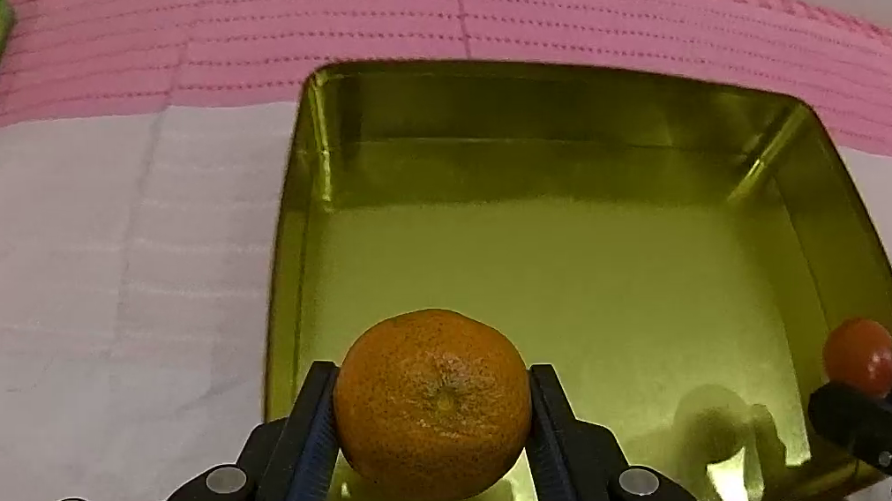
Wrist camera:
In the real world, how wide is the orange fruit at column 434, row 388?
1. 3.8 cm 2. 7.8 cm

1

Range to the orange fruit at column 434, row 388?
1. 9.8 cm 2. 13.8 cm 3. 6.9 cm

1

